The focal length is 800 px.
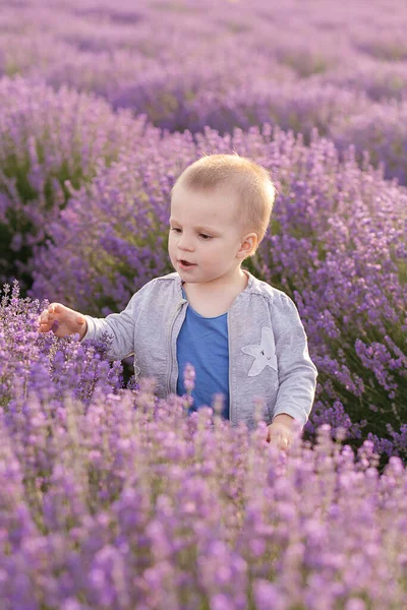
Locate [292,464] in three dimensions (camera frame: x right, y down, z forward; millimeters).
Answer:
(178, 318, 1599)

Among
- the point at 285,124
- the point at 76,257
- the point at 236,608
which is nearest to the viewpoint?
the point at 236,608

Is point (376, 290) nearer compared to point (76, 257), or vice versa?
point (376, 290)

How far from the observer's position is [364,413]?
3008 mm

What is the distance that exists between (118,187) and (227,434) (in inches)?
99.4

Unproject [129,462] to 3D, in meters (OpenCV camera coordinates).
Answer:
(-0.15, 0.31, 1.60)

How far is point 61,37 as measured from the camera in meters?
11.9

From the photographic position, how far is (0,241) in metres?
4.70

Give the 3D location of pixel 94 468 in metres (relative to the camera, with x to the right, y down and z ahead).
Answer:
(-0.23, 0.34, 1.66)

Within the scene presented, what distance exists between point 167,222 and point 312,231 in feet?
2.20

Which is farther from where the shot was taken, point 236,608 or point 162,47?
point 162,47

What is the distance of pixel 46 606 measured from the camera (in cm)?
131

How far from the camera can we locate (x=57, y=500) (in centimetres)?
147

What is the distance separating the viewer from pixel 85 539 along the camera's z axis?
4.42 feet

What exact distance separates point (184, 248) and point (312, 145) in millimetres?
1948

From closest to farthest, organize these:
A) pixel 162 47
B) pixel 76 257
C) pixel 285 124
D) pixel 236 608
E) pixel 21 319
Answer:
pixel 236 608 → pixel 21 319 → pixel 76 257 → pixel 285 124 → pixel 162 47

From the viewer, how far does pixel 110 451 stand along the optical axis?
1.71m

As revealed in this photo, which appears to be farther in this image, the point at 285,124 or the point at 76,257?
the point at 285,124

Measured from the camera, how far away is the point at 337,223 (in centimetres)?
343

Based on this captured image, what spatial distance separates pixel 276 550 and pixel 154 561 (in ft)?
0.89

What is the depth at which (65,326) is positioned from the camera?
258 cm

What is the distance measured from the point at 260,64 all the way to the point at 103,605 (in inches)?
363

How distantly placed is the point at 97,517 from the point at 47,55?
948cm
